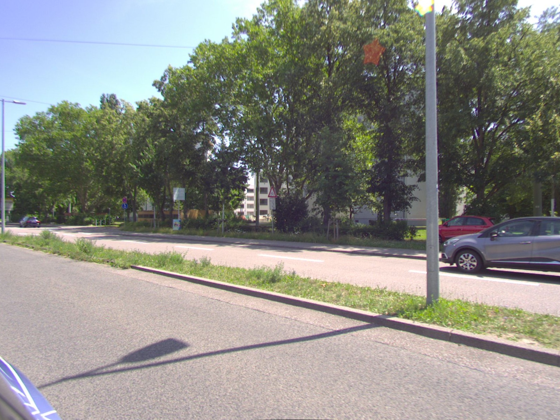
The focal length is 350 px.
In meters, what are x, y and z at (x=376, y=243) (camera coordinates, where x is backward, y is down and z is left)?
(-17.00, 1.59, -4.77)

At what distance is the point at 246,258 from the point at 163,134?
1128 inches

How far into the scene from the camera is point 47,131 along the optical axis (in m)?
59.2

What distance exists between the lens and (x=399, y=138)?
889 inches

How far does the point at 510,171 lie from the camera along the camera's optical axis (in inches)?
660

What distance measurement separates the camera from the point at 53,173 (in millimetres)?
57339

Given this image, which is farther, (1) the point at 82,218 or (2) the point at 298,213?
(1) the point at 82,218

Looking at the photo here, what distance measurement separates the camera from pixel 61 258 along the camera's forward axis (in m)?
11.8

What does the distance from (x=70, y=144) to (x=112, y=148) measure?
39.3ft

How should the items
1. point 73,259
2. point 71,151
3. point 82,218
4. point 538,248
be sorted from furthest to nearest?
point 71,151 > point 82,218 > point 73,259 > point 538,248

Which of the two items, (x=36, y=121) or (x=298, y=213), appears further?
(x=36, y=121)

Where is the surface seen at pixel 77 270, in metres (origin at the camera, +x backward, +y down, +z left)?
(-9.37, 1.52, 5.23)

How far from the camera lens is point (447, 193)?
163 feet

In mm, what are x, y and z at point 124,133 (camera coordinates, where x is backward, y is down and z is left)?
(-45468, -9458, 19729)

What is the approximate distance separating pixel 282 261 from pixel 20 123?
64969mm

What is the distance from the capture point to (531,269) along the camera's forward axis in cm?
820

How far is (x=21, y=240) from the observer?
695 inches

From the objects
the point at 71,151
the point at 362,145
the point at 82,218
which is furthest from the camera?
the point at 71,151

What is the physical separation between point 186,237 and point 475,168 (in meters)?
17.9

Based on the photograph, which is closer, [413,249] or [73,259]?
[73,259]

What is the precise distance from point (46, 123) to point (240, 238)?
52.8 meters

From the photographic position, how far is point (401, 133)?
21154 millimetres

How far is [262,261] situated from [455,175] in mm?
13119
